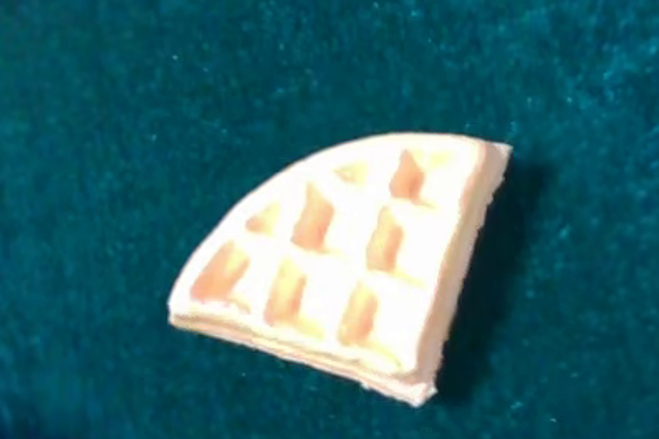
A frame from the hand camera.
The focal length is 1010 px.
Q: What's the grasp width for the waffle located at (x=340, y=264), in cm? Digits only.
A: 7.1
